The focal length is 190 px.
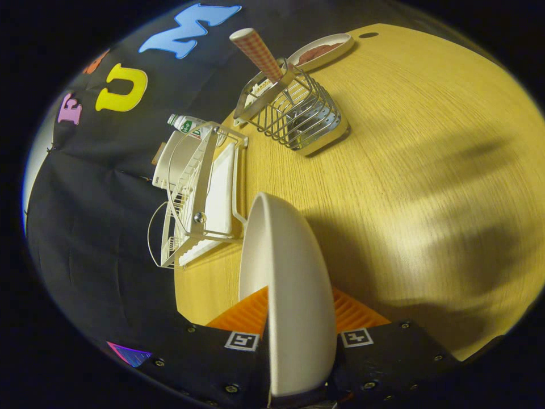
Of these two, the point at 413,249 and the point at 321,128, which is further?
the point at 321,128

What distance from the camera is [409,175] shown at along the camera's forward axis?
0.109 metres

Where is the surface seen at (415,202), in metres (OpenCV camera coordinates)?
(0.098, -0.003, 0.101)

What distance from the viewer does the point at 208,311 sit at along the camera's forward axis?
33.6 cm

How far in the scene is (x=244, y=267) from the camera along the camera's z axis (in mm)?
205

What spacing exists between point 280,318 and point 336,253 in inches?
3.99

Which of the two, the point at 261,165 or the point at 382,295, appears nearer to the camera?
the point at 382,295

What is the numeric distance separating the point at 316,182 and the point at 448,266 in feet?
0.496

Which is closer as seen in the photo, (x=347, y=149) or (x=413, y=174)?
(x=413, y=174)

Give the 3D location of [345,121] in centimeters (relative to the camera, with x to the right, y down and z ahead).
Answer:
(7.1, -9.8, 16.2)

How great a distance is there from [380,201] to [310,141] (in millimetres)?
102

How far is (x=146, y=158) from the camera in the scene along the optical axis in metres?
0.829

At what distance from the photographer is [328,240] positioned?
15.4 centimetres

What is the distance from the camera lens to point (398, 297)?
8.9 cm

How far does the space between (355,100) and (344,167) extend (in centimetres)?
10.9

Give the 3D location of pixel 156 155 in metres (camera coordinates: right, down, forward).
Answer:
(-0.396, -0.188, 0.520)

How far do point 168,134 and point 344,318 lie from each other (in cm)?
95.0

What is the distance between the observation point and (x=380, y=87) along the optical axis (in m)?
0.147

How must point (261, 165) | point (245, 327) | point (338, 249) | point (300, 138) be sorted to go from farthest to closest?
1. point (261, 165)
2. point (300, 138)
3. point (338, 249)
4. point (245, 327)

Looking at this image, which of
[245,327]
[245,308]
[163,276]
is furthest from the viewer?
[163,276]

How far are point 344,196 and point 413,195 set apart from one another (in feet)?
0.203

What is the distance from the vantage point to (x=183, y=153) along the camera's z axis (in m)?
0.521

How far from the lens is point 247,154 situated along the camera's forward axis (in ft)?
1.176
